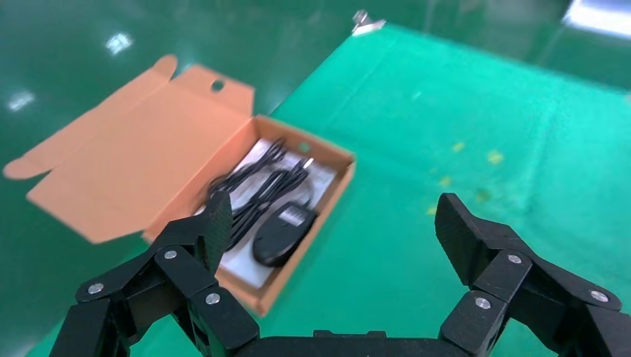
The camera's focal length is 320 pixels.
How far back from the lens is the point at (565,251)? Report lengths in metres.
roughly 0.389 m
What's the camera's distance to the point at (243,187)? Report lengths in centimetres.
roughly 44.9 cm
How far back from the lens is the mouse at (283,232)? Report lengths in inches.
roughly 15.5 in
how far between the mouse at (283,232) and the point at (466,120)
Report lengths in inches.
roughly 13.3 in
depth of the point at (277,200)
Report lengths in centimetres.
roughly 44.1 cm
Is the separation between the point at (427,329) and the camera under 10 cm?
no
